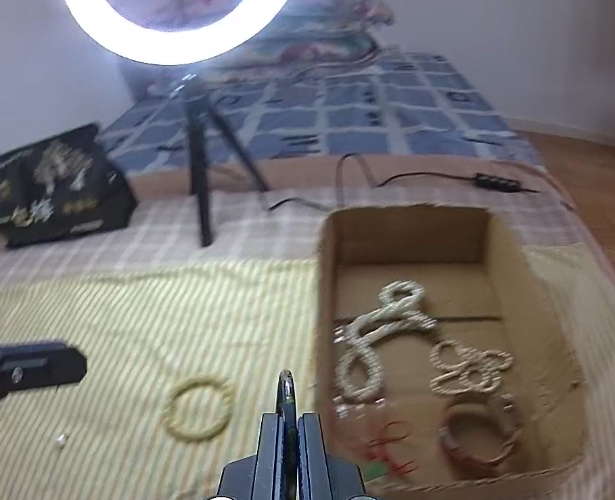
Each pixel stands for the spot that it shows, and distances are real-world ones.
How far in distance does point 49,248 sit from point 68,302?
0.158 m

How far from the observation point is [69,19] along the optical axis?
2.717ft

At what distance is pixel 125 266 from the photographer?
461 millimetres

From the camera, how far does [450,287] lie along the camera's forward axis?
37.8 cm

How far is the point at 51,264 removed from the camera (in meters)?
0.488

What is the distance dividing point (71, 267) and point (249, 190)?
0.263 meters

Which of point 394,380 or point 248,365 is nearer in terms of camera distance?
point 394,380

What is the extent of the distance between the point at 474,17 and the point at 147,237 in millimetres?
1510

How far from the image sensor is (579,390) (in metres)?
0.219

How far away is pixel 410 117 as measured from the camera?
2.739ft

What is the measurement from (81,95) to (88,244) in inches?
25.73

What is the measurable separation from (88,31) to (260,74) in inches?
31.81

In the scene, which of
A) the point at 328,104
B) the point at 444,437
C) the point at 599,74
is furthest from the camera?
the point at 599,74

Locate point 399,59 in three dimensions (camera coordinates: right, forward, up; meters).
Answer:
(0.322, 1.337, 0.677)

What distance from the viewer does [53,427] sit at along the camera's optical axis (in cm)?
29.0

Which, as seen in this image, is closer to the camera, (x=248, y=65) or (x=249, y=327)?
(x=249, y=327)

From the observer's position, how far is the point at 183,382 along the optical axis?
321 mm

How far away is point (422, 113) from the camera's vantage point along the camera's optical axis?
33.85 inches

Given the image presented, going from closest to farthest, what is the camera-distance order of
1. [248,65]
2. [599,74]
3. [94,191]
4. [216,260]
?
1. [216,260]
2. [94,191]
3. [248,65]
4. [599,74]

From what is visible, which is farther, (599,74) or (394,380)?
(599,74)

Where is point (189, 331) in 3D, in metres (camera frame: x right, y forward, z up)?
(-0.110, 0.370, -0.074)

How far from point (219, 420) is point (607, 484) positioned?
12.05 inches

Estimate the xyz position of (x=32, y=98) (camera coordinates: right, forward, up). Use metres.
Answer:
(-0.600, 0.741, 0.368)
